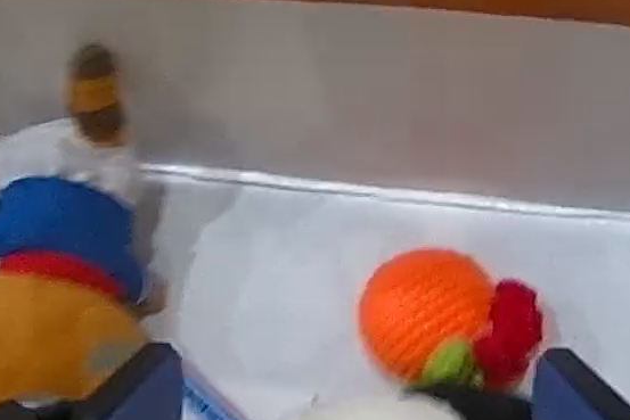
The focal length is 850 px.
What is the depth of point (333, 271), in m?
0.291
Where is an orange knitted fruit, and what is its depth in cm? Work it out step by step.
Pixel: (427, 296)
Edge pixels: (367, 347), (476, 263)
Size in pixels = √((476 - 367)² + (347 - 263)²) = 138 px
Physical size ≈ 4.0 cm
Depth = focal length × physical size / size in pixels = 850 × 4.0 / 138 = 24.6 cm
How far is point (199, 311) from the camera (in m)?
0.290
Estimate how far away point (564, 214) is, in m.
0.289
